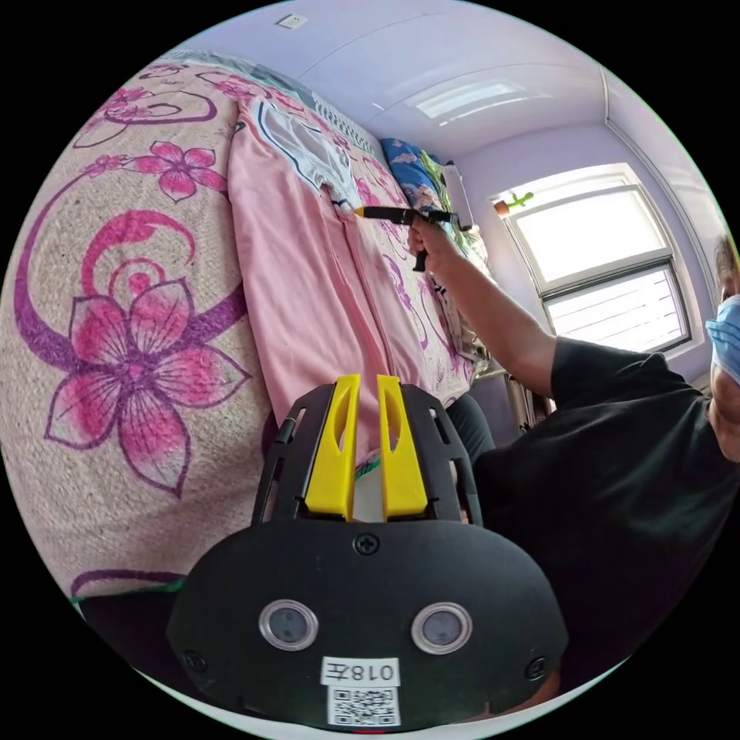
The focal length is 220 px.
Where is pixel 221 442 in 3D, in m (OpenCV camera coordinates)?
(-0.100, 0.044, 0.119)

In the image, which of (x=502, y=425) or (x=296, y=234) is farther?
(x=502, y=425)

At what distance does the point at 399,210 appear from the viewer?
318 mm

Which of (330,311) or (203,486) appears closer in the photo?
(203,486)

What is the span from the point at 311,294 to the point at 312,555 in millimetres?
232

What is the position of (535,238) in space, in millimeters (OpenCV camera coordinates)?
(1165, -992, 1098)

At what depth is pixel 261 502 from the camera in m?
0.061

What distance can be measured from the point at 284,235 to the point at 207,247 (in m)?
0.103

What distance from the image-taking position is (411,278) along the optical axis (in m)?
0.549

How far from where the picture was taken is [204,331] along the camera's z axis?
12.2cm

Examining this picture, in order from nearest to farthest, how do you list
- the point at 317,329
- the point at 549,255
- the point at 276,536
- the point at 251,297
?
the point at 276,536 < the point at 251,297 < the point at 317,329 < the point at 549,255

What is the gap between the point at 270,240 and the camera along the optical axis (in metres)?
0.193

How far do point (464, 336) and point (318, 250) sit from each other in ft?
1.701

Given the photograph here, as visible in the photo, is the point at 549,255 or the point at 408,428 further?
the point at 549,255

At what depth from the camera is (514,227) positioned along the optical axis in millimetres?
1152

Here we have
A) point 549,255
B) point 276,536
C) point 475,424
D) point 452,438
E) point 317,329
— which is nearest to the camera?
point 276,536

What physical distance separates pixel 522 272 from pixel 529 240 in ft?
0.931

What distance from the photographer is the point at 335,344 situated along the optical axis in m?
0.231

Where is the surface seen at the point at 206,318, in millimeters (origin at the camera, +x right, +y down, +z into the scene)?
(-120, -42, 125)

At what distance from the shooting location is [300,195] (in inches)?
9.57

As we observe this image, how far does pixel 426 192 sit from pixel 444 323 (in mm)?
766

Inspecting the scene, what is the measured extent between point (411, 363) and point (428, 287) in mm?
408

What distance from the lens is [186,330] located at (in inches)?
4.39
